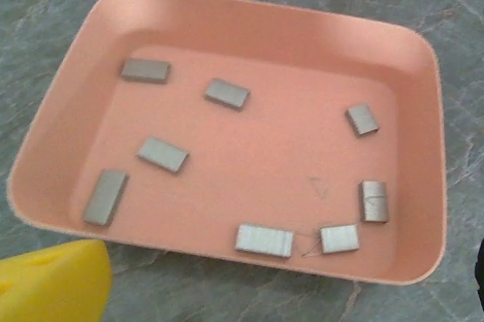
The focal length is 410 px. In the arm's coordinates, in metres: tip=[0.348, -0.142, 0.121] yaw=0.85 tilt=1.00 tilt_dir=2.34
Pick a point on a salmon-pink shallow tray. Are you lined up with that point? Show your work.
Salmon-pink shallow tray: at (281, 164)
Going straight down, the gripper lands at: (268, 305)
Error right in the image ≈ 0.006 m
Error up in the image ≈ 0.069 m
Image right, in the arm's axes = (cos(yaw), sin(yaw)) = (cos(0.85), sin(0.85)) = (0.660, 0.751)
Image up, in the arm's axes = (-sin(yaw), cos(yaw)) = (-0.751, 0.660)
Move = error right * image right + error up * image up = 0.006 * (0.660, 0.751) + 0.069 * (-0.751, 0.660) = (-0.048, 0.050) m
Goal = tip + move = (0.348, -0.142) + (-0.048, 0.050) = (0.300, -0.092) m
Length of the move = sqrt((-0.048)^2 + 0.050^2) = 0.069 m
Lined up (within 0.02 m)? 0.069 >= 0.02, so no
